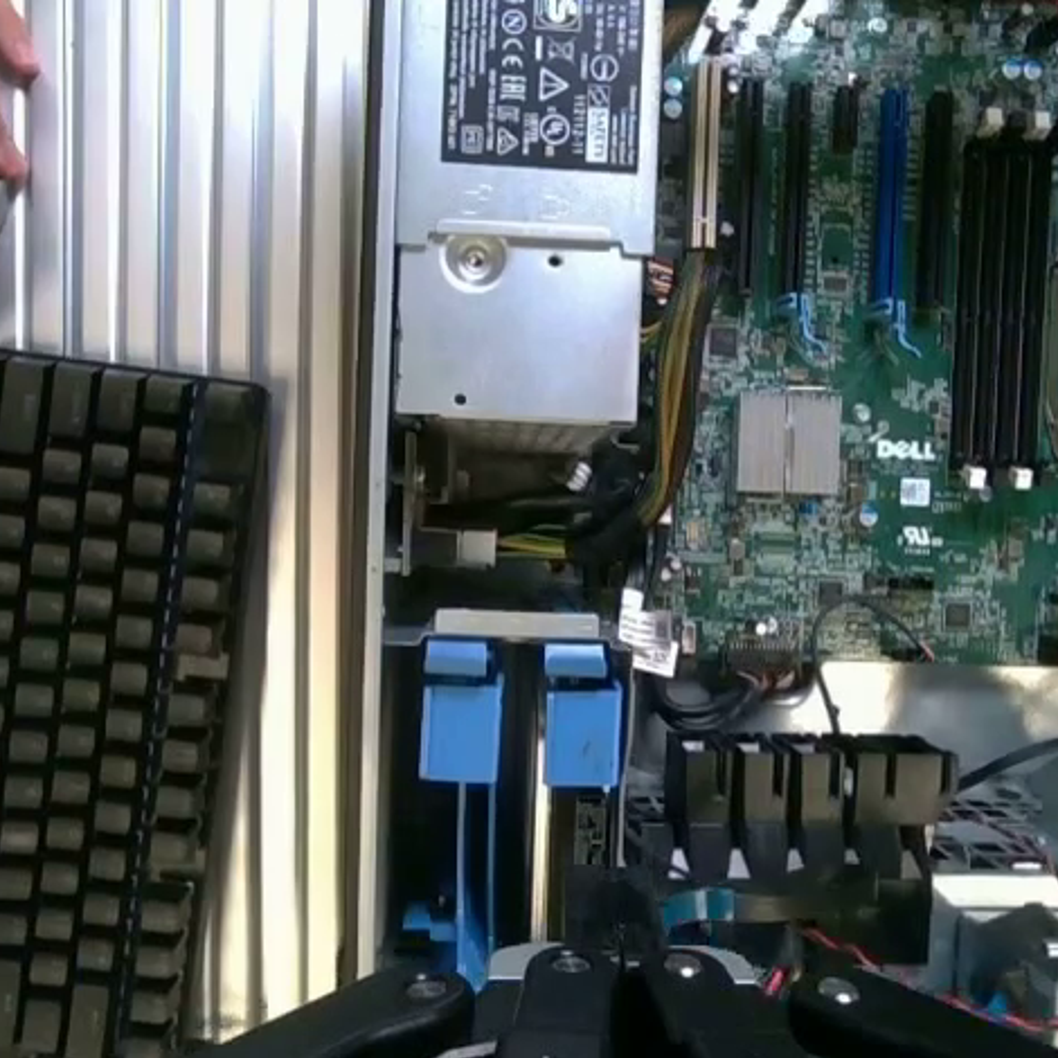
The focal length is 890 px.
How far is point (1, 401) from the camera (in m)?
0.358
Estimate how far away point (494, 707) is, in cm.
24.3
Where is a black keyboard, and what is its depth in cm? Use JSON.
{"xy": [104, 485], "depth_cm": 36.1}
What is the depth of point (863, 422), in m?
0.385
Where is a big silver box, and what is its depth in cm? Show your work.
Location: (521, 259)
Edge pixels: (398, 220), (654, 227)
Span in pixels = sqrt((654 - 398)**2 + (227 - 220)**2) = 256 px
Physical span ~ 6.6 cm
Depth = focal length * physical span / span in pixels = 890 * 6.6 / 256 = 22.9 cm
